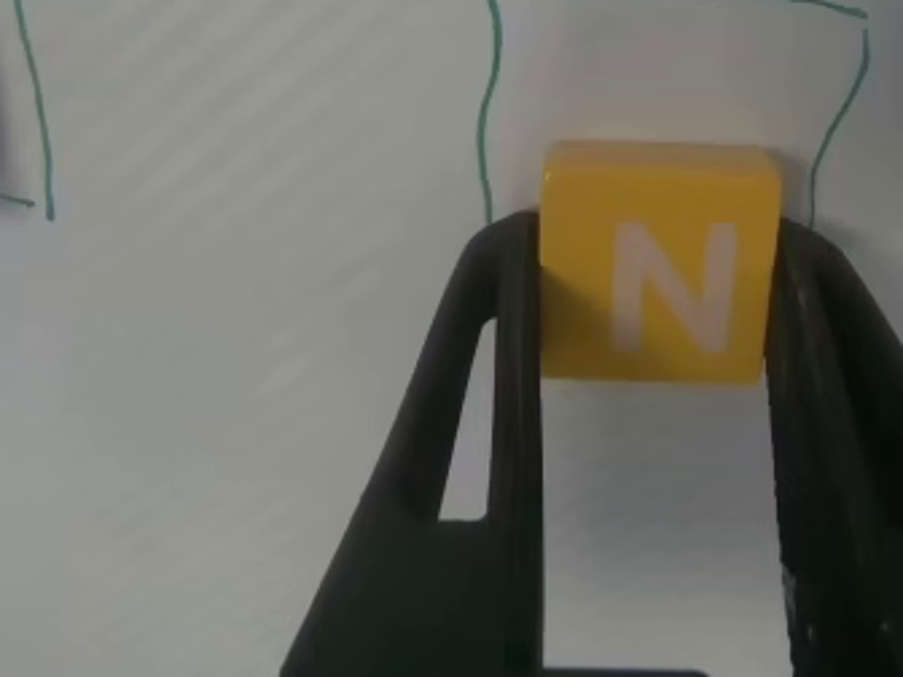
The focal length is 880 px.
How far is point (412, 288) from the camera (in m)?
0.131
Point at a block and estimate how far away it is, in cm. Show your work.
Position in the image: (659, 210)
Opposite edges: (541, 261), (772, 261)
Size in pixels = 772 - 541 = 231 px
Actual size ≈ 3.0 cm
Depth = focal length · actual size / size in pixels = 880 · 3.0 / 231 = 11.4 cm
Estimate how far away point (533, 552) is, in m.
0.079
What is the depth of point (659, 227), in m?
0.111
